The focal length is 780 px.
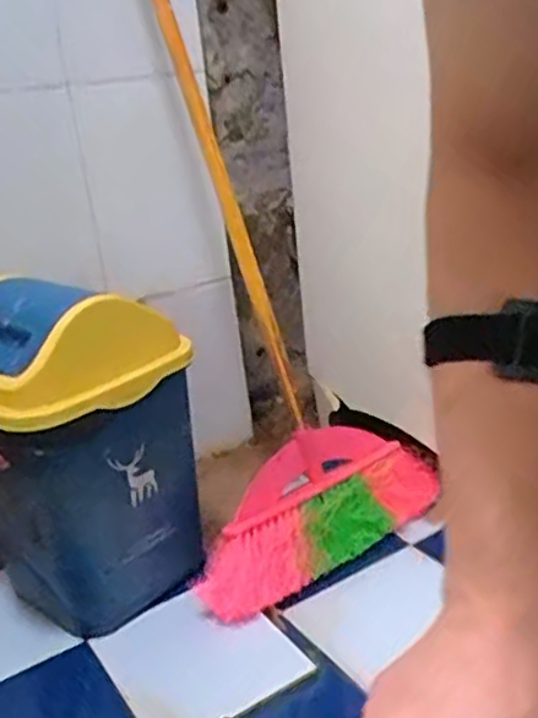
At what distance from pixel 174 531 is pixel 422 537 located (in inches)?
13.00

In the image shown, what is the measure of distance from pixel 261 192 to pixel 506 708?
101.5 centimetres

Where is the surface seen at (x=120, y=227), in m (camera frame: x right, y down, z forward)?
(-0.210, -0.186, 1.118)

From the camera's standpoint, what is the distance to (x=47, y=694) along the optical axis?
0.846m

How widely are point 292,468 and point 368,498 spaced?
0.116 metres

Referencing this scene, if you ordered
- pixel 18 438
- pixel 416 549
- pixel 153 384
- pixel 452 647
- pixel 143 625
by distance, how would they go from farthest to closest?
pixel 416 549 → pixel 143 625 → pixel 153 384 → pixel 18 438 → pixel 452 647

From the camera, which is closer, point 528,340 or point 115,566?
point 528,340

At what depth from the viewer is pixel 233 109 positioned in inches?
46.49

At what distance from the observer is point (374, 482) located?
1.015 meters

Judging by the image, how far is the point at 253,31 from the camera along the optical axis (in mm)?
1166

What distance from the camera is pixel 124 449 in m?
0.818

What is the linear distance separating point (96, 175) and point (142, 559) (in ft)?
1.643

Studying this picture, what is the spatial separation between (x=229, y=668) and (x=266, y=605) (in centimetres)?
15.7

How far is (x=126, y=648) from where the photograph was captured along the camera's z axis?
0.902 meters

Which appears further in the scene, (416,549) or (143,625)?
(416,549)

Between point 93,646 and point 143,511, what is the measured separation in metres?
0.166

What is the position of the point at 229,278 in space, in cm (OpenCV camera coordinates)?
(-6.3, -12.8, 126.2)

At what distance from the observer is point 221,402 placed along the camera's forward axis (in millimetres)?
1269

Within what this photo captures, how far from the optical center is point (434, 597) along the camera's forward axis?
0.986 metres

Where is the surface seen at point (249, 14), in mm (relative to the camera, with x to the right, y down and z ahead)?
(-28, -504, 1153)

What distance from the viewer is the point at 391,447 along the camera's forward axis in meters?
1.050

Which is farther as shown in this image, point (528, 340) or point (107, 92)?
point (107, 92)

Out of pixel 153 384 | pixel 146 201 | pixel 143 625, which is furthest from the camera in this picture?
pixel 146 201
